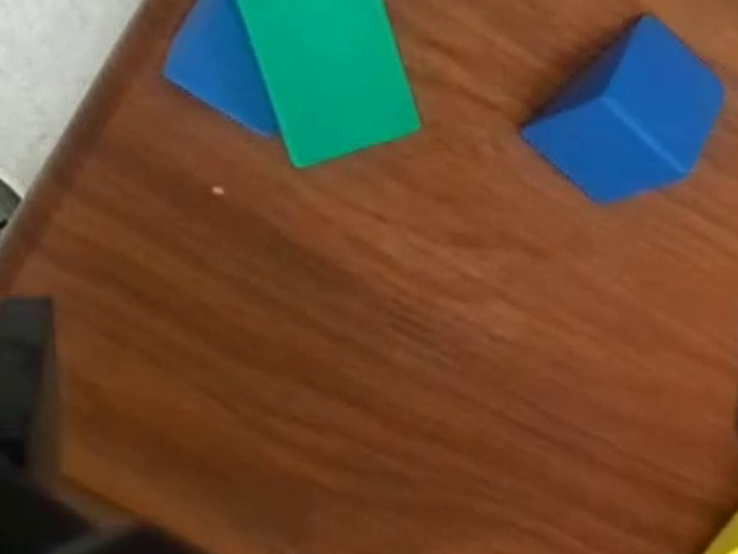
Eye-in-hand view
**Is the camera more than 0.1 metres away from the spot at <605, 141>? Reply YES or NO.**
YES

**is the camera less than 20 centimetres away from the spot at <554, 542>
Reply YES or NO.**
NO

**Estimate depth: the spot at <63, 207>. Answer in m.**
Roughly 0.316 metres.

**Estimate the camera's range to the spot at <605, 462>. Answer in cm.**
That's 35.5 centimetres.

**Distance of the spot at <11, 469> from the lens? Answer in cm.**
Maybe 11.3 centimetres.

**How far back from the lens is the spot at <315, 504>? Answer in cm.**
It's roughly 35.6 centimetres from the lens.

